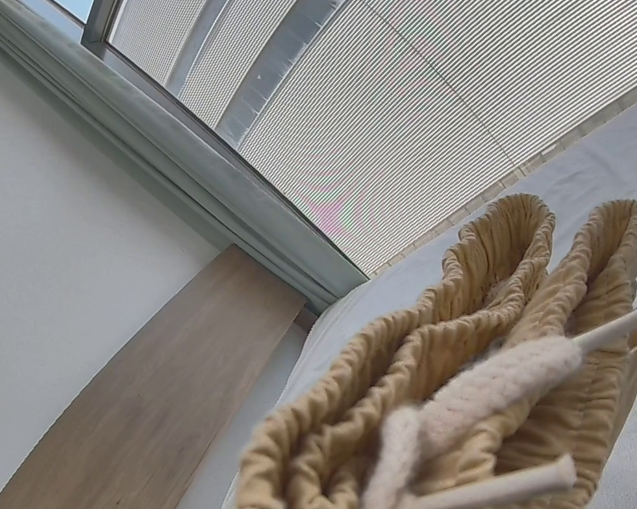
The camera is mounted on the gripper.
camera depth of the surface at [634, 417]:
0.200 metres
depth to the surface at [87, 482]:
0.618 metres
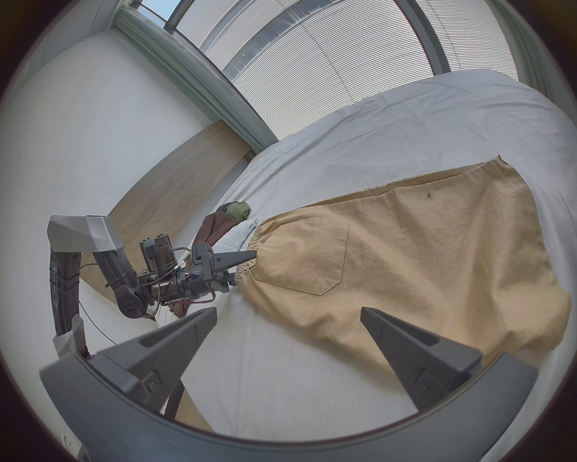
camera depth of the surface at [341, 259]:
0.185 metres
depth to the surface at [242, 215]:
0.506 metres
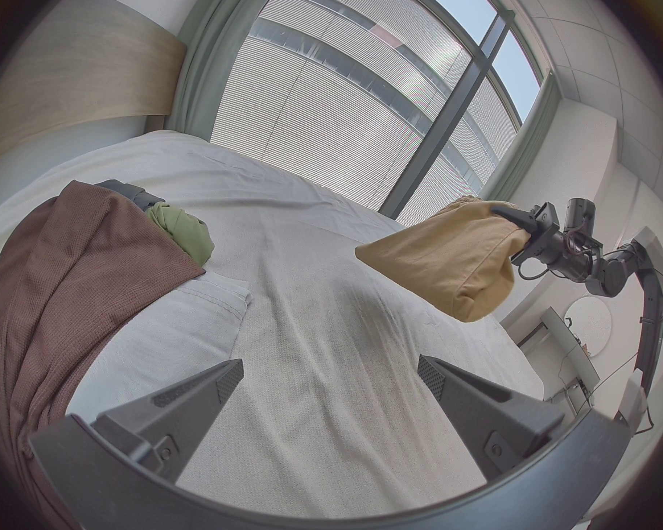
camera depth of the surface at [376, 291]:
0.417 metres
depth to the surface at [214, 199]:
0.368 metres
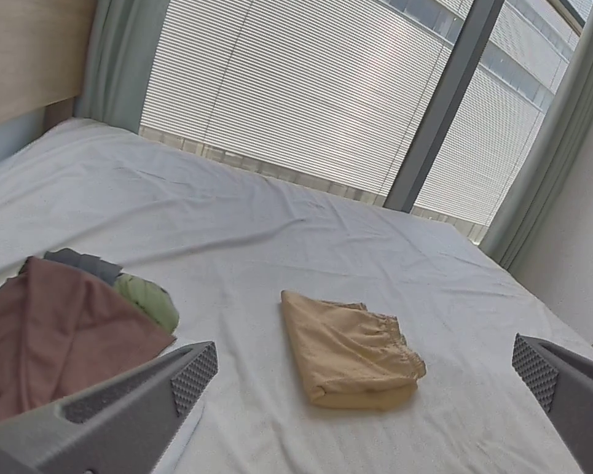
camera depth of the surface at [299, 134]:
1.417 metres
depth to the surface at [327, 198]:
1.391 metres
